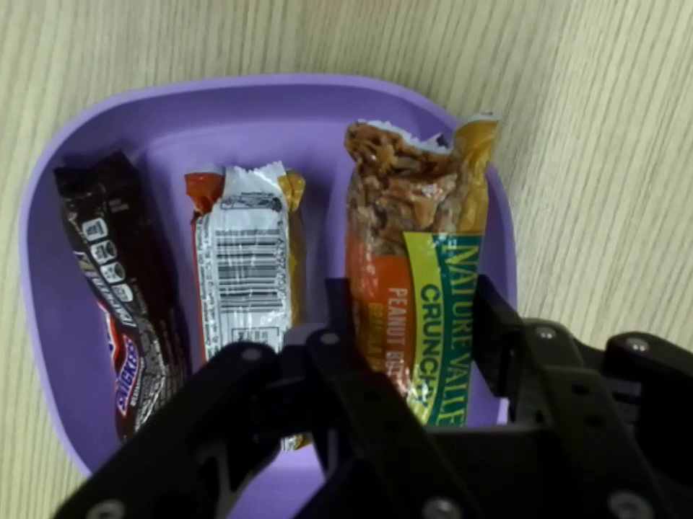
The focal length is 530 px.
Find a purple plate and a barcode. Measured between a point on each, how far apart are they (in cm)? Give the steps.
Purple plate: pixel (250, 121), depth ~ 20.7 cm
Barcode: pixel (250, 249), depth ~ 19.1 cm
Offset in the image plane ~ 5.1 cm
Depth offset = 20.7 - 19.1 = 1.6 cm
Distance = sqrt(offset in the image plane**2 + depth offset**2) = sqrt(5.1**2 + 1.6**2) = 5.3 cm
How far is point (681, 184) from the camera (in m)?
0.200
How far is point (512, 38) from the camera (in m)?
0.193
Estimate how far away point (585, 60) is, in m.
0.193
